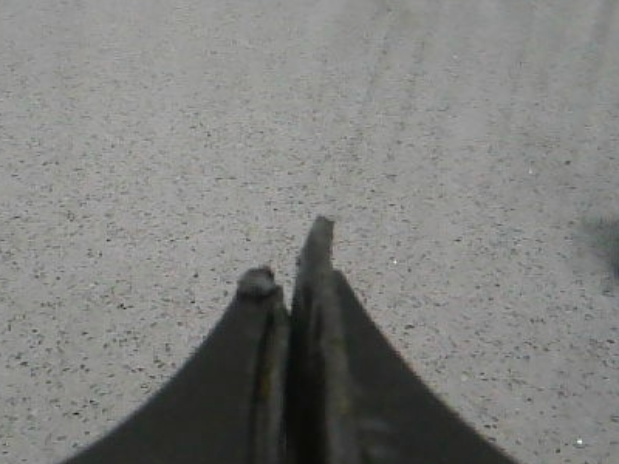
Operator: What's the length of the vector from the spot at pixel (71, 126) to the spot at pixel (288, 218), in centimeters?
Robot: roughly 17.6 centimeters
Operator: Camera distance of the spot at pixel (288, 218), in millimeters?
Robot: roughly 438 millimeters
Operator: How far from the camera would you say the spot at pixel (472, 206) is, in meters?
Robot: roughly 0.465 meters
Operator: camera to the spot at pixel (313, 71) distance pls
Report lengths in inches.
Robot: roughly 24.4 inches
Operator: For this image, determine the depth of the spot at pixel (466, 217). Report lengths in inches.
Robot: roughly 17.9 inches
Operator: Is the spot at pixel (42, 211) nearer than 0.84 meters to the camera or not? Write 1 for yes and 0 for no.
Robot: 1
